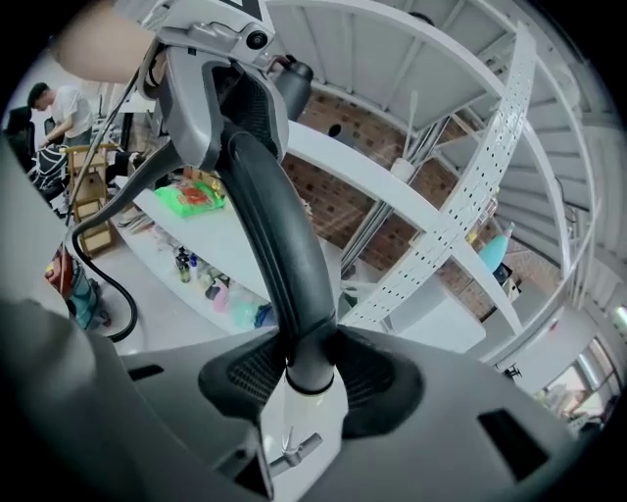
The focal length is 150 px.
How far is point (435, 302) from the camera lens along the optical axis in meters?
0.389

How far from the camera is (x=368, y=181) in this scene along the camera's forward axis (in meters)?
0.256

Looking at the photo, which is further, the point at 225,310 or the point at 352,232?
the point at 352,232

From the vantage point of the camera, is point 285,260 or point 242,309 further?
point 242,309

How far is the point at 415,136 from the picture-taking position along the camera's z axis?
1.920 ft

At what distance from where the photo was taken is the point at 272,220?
0.073 meters

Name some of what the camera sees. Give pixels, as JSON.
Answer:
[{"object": "hose", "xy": [133, 312]}]

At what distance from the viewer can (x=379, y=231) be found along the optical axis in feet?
2.983

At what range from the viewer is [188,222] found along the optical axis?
49.2 cm

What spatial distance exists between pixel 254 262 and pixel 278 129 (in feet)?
1.570

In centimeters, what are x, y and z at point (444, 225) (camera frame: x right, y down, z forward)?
(28.2, -6.1, 25.3)

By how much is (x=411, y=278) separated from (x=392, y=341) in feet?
1.064

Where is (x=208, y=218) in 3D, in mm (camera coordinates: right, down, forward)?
(-461, -157, 567)

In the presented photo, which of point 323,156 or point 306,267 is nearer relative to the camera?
point 306,267

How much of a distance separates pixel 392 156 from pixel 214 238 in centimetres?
100.5

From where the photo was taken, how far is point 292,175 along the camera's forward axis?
0.885 m

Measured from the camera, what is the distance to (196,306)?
2.252ft

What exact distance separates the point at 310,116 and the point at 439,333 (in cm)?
126.9
